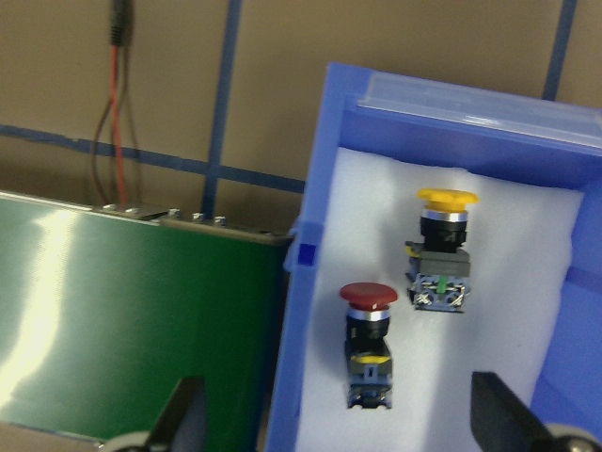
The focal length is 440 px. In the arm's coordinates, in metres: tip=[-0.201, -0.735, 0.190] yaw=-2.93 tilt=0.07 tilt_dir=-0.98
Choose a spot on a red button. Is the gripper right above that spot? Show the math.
Red button: pixel (364, 296)
Going straight down, the gripper lands at: (326, 297)
Gap right in the picture: about 0.024 m
Gap up in the picture: about 0.008 m
Picture right, in the arm's axes = (cos(yaw), sin(yaw)) = (cos(-2.93), sin(-2.93)) = (-0.978, -0.210)
Picture up, in the arm's axes = (-sin(yaw), cos(yaw)) = (0.210, -0.978)
Move = gap right * picture right + gap up * picture up = 0.024 * (-0.978, -0.210) + 0.008 * (0.210, -0.978) = (-0.022, -0.013) m
Target = tip + move = (-0.201, -0.735) + (-0.022, -0.013) = (-0.223, -0.748) m
Length of the move = sqrt((-0.022)^2 + (-0.013)^2) = 0.026 m
Lined up (within 0.02 m)? 0.026 >= 0.02, so no
